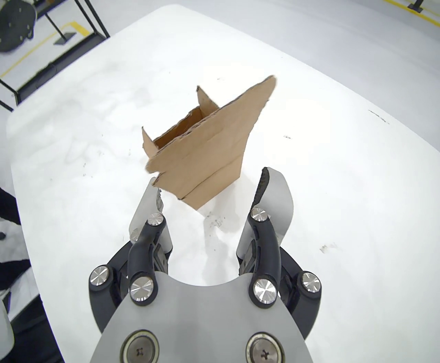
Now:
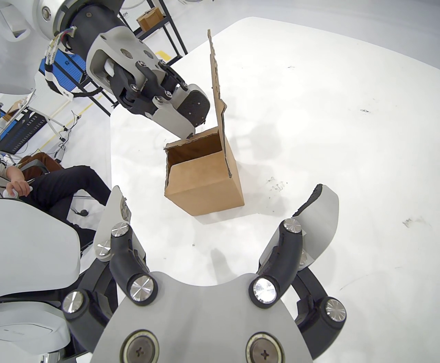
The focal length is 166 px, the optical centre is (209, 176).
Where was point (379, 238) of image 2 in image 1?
[304, 265]
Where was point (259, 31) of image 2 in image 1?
[186, 23]
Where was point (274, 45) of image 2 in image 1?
[203, 46]
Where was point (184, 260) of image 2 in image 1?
hidden
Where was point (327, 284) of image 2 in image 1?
hidden
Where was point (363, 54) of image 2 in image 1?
[289, 69]
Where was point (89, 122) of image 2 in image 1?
out of view
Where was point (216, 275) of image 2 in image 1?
hidden
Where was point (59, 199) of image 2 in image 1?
out of view
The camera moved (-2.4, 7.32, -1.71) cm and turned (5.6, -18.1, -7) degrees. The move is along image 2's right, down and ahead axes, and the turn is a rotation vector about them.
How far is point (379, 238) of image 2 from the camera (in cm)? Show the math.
Same point in image 1: (304, 265)
Lens distortion: too large to triangulate
Depth ≈ 14.8 cm
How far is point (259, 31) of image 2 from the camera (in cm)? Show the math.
Same point in image 1: (186, 23)
Lens distortion: too large to triangulate
Depth ≈ 45.3 cm
